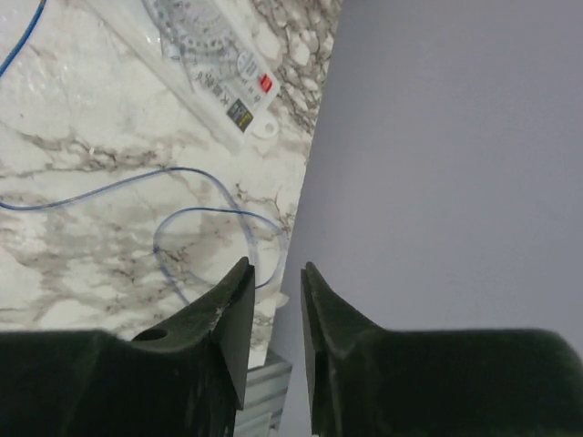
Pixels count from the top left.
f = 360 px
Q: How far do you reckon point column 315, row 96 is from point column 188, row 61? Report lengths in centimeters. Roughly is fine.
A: 15 cm
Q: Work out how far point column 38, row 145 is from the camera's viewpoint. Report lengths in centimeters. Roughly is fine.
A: 21 cm
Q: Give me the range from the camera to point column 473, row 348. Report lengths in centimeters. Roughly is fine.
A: 3 cm
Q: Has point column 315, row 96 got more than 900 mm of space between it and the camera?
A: No
